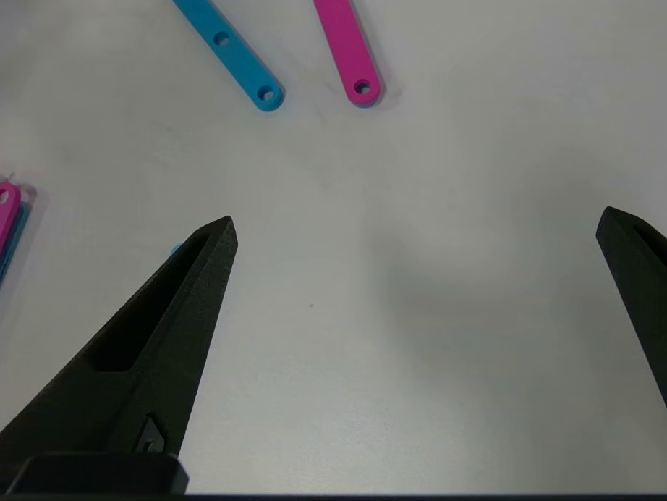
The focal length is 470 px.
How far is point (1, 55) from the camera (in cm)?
31.5
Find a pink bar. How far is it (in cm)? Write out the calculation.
Position in the image: (357, 69)
Edge pixels: (329, 46), (362, 33)
Apparent size = sqrt((362 - 329)^2 + (46 - 33)^2) = 35 px
Actual size ≈ 2.0 cm
Distance from the camera = focal length * actual size / apparent size = 470 * 2.0 / 35 = 26.9 cm
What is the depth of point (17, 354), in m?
0.263
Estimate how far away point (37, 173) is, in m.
0.290
